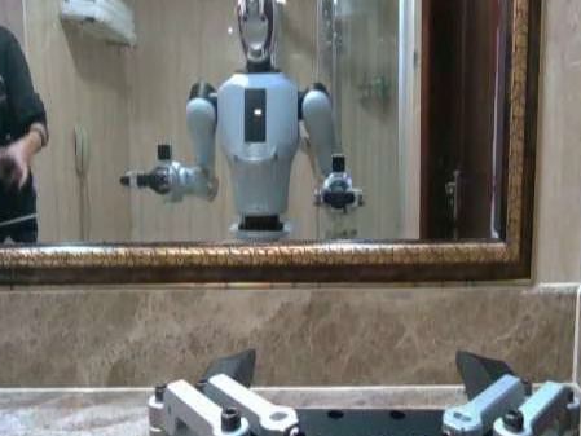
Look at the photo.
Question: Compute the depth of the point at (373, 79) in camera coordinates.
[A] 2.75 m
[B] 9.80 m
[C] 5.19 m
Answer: [A] 2.75 m

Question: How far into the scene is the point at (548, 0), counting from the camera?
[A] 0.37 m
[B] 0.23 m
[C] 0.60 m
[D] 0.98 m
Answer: [C] 0.60 m

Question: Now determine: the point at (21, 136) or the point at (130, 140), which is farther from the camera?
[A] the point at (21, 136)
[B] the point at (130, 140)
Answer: [B] the point at (130, 140)

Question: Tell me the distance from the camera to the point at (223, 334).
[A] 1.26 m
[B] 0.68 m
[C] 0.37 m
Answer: [B] 0.68 m

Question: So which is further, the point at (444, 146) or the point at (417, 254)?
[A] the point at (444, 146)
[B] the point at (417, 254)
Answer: [A] the point at (444, 146)

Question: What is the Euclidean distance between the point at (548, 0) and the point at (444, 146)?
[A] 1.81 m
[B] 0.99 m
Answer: [B] 0.99 m

